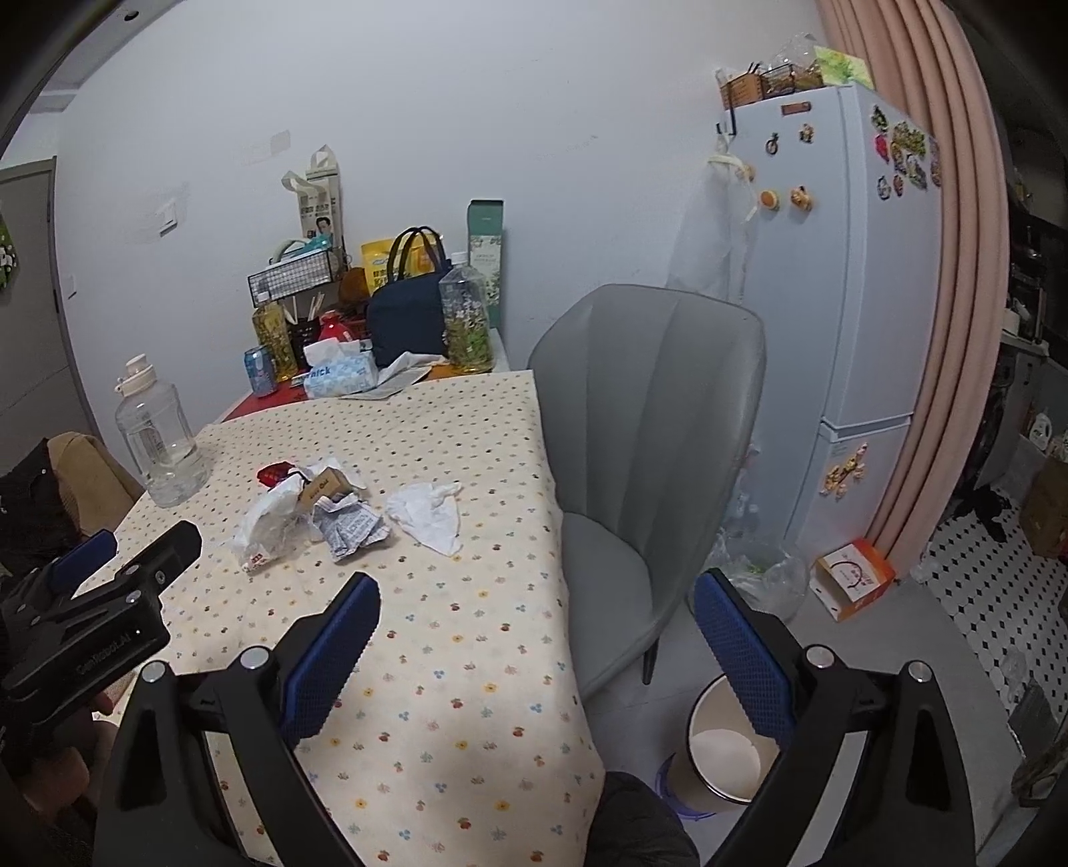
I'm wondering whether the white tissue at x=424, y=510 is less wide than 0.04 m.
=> no
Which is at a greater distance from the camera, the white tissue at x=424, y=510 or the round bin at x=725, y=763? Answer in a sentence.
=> From the camera's viewpoint, the farther of the white tissue at x=424, y=510 and the round bin at x=725, y=763 is the round bin.
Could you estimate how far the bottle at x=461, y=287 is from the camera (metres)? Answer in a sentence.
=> Looking through the camera, the bottle at x=461, y=287 is about 0.69 m away.
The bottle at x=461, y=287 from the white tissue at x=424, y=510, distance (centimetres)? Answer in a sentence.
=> As the crow flies, the bottle at x=461, y=287 to the white tissue at x=424, y=510 is 46 cm.
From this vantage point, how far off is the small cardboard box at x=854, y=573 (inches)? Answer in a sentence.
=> In this image, the depth of the small cardboard box at x=854, y=573 is roughly 38 in.
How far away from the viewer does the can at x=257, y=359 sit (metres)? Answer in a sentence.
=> Along the camera's viewing axis, the can at x=257, y=359 is 0.75 m out.
